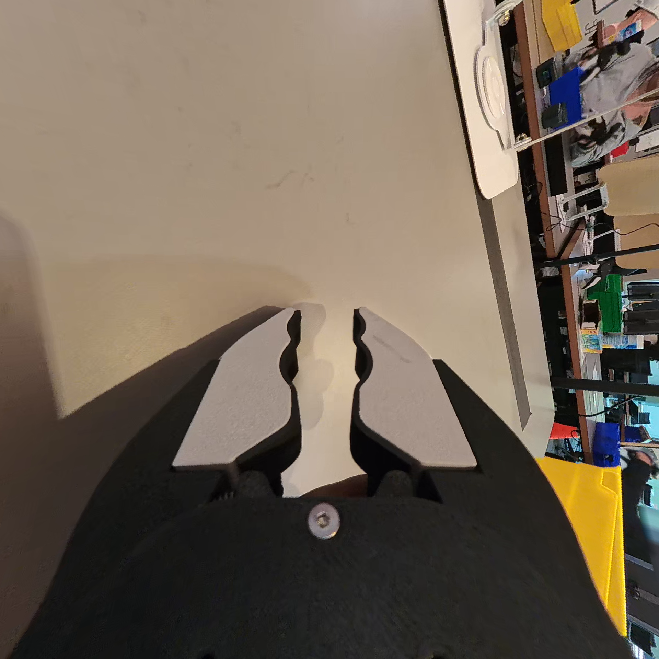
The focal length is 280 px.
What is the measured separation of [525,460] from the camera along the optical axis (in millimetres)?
64

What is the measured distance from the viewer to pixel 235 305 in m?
0.128

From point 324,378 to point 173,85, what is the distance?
0.150 metres

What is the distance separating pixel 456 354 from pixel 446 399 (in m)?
0.218

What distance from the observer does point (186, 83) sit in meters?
0.115

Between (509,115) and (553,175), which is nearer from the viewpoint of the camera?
(509,115)

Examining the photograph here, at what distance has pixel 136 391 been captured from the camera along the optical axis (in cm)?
10.3

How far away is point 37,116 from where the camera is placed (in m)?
0.087

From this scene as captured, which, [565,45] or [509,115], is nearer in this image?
[509,115]

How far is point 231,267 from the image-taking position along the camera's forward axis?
127 millimetres

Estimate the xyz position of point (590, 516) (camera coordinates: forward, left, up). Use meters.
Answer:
(0.209, -0.198, -0.141)

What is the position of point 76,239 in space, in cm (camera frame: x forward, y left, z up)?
(9.3, 8.5, 3.0)

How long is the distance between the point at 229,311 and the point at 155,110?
0.270 feet

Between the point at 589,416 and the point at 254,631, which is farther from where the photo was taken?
the point at 589,416

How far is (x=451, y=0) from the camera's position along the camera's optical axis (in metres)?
0.268

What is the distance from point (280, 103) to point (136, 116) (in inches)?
2.90

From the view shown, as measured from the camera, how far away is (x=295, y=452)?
3.06 inches
